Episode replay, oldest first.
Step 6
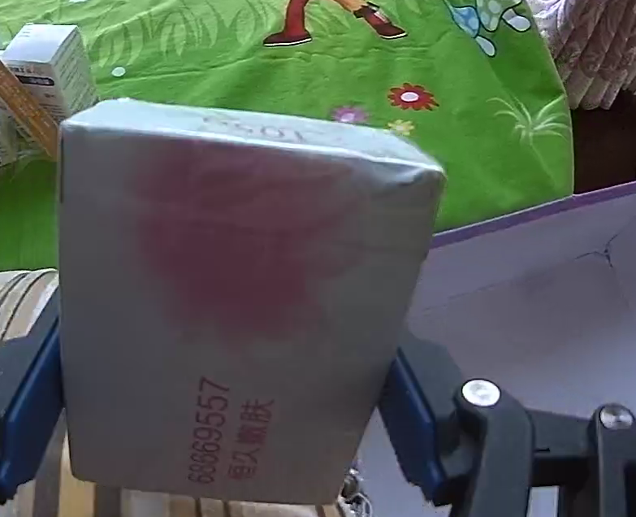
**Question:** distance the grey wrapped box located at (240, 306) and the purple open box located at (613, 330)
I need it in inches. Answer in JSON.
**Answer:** {"value_in": 16.3}

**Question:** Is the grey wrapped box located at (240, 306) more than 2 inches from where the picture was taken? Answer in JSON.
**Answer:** {"value": true}

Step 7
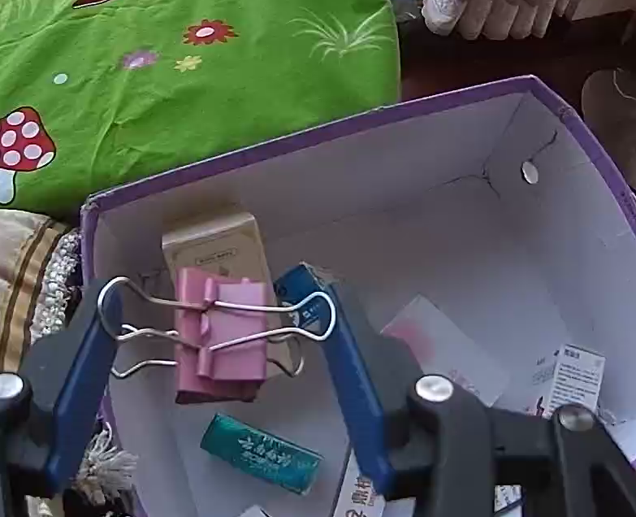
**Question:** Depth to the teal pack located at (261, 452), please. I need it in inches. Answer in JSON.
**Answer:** {"value_in": 10.9}

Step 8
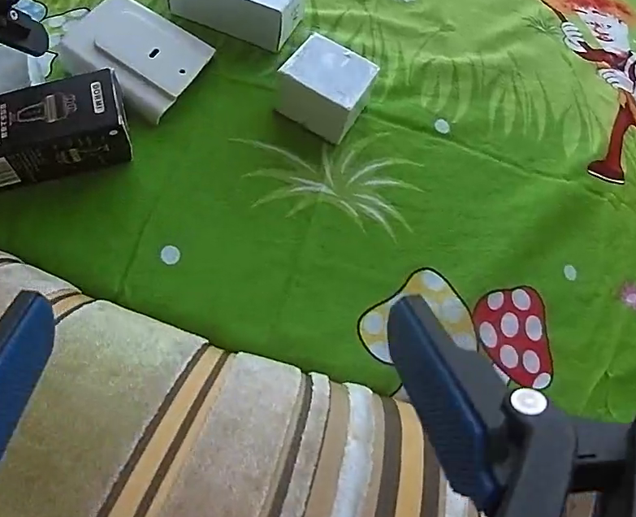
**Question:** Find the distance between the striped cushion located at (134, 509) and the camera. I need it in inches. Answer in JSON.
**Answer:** {"value_in": 5.1}

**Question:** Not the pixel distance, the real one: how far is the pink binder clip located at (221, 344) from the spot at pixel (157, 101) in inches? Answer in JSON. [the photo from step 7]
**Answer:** {"value_in": 8.5}

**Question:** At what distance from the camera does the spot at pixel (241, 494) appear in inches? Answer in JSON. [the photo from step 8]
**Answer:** {"value_in": 5.8}

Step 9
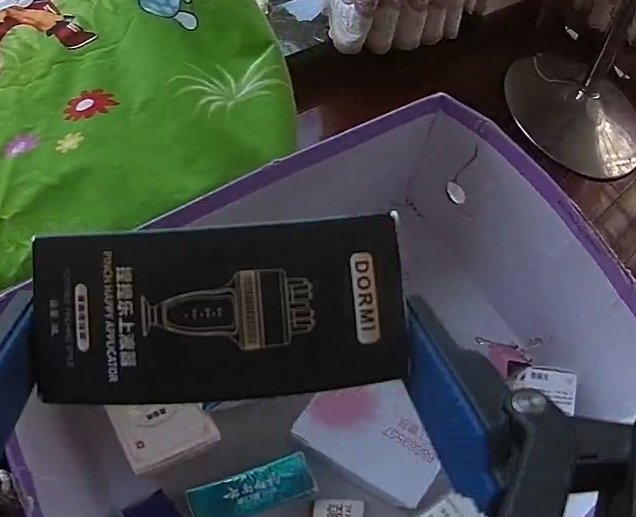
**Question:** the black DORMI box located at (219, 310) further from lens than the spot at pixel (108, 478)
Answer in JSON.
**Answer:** {"value": false}

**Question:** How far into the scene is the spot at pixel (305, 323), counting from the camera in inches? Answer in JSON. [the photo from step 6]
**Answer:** {"value_in": 3.6}

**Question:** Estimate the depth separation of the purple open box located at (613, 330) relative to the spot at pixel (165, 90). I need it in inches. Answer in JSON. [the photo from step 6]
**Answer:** {"value_in": 2.5}

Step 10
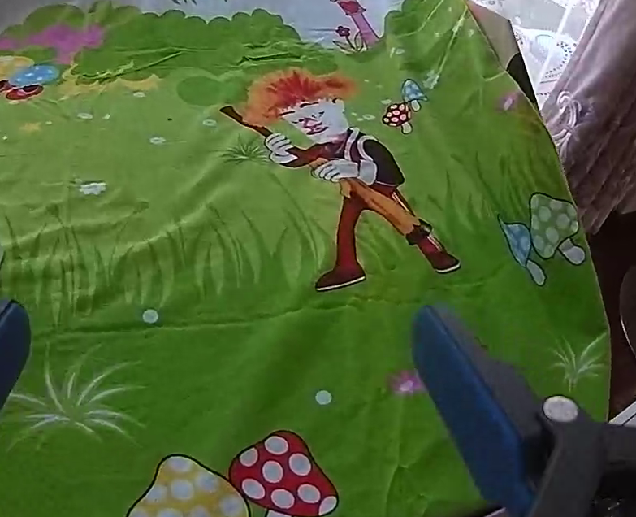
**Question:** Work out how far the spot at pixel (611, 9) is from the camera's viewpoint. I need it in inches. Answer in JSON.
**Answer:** {"value_in": 28.8}

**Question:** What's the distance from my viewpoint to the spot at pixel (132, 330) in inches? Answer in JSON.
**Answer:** {"value_in": 11.9}

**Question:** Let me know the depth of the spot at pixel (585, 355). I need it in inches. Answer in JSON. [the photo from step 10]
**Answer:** {"value_in": 13.7}

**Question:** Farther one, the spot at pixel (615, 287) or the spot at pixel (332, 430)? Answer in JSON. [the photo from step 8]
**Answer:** {"value": "spot at pixel (615, 287)"}

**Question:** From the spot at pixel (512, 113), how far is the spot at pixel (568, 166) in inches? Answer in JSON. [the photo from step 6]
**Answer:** {"value_in": 2.2}

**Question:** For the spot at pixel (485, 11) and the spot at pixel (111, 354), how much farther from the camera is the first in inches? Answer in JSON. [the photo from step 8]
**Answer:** {"value_in": 7.0}

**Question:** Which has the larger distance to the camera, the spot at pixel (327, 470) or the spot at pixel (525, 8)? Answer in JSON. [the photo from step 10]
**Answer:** {"value": "spot at pixel (525, 8)"}

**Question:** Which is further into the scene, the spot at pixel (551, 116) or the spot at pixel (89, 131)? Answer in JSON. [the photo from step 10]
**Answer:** {"value": "spot at pixel (551, 116)"}

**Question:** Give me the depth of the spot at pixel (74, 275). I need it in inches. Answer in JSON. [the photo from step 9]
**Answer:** {"value_in": 3.9}

